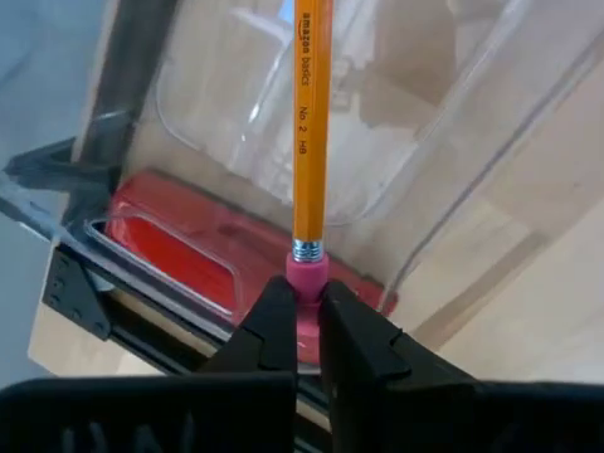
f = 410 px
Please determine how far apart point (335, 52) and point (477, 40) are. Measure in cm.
6.6 centimetres.
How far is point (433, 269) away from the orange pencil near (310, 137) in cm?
18.6 centimetres.
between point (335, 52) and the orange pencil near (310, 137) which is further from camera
Point (335, 52).
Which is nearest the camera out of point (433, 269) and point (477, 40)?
Point (477, 40).
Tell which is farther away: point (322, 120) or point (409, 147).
Point (409, 147).
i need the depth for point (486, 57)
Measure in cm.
19.4 centimetres.
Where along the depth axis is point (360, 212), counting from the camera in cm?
24.2 centimetres.
